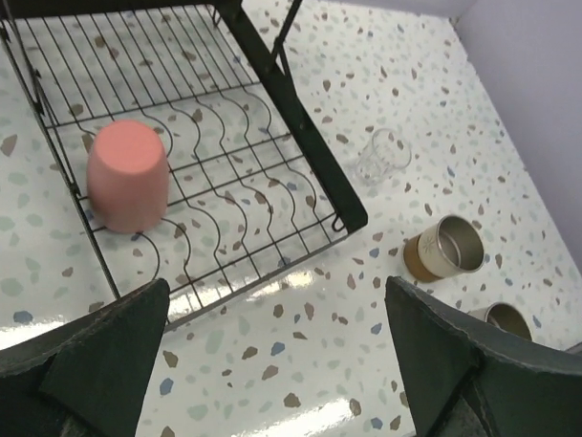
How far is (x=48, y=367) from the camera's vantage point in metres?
0.07

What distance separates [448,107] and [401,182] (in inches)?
9.25

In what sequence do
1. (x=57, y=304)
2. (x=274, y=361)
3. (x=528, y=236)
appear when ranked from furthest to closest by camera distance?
(x=528, y=236) → (x=274, y=361) → (x=57, y=304)

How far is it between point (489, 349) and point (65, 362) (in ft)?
0.30

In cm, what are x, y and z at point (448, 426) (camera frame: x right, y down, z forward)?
(3.8, 5.1, 8.8)

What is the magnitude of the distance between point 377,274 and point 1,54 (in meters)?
0.53

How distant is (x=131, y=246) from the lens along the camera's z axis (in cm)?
40.4

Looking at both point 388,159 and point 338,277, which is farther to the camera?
point 388,159

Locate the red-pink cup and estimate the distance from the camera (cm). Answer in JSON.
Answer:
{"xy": [128, 177], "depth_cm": 30.3}

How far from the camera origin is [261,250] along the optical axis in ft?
1.44

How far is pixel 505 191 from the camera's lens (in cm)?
67.0

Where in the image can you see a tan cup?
(442, 247)

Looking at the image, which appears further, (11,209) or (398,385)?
(398,385)

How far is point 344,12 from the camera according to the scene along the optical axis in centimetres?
70.2

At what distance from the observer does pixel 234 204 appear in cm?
46.7

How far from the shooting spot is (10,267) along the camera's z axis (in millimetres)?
357

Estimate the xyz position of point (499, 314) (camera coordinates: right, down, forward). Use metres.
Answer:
(0.264, 0.121, 0.463)

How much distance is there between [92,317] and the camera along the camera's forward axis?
0.10 m

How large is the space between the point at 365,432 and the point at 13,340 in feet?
1.21

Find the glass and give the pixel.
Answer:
[379, 158]
